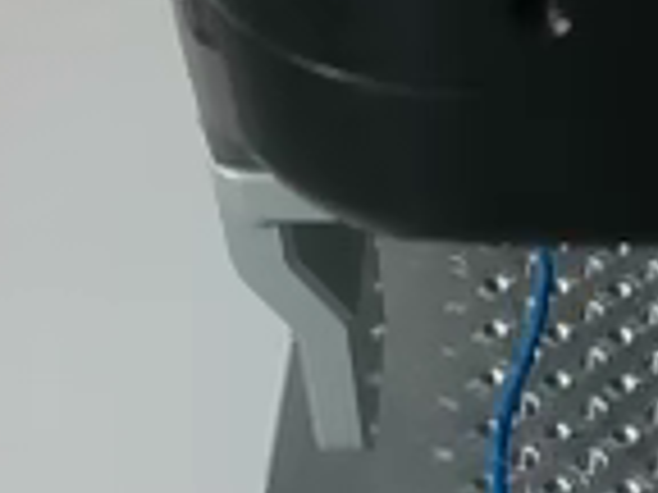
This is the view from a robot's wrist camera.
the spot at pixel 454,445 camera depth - 40 centimetres
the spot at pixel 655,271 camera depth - 45 centimetres
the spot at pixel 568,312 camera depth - 43 centimetres
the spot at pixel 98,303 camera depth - 52 centimetres
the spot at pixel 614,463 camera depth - 39 centimetres
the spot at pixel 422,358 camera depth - 42 centimetres
